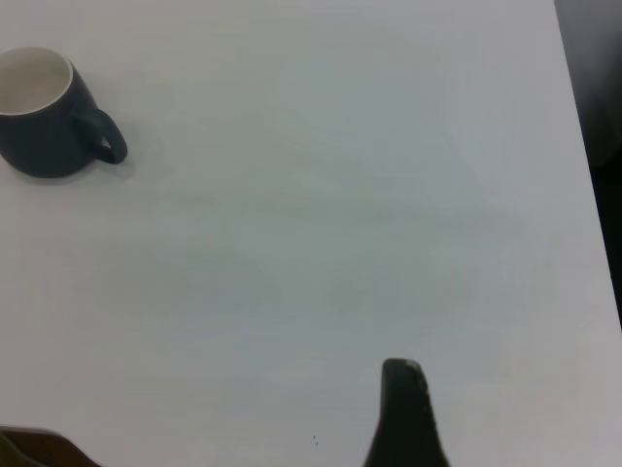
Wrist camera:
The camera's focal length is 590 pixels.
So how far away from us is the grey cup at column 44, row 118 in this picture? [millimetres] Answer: 490 millimetres
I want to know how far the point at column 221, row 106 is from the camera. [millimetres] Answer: 604 millimetres
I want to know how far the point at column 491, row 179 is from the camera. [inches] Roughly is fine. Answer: 22 inches
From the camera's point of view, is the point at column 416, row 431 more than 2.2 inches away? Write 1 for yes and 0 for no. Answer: 1
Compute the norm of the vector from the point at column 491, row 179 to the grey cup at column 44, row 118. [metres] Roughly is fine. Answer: 0.40 metres
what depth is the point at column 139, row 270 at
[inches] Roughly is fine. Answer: 20 inches
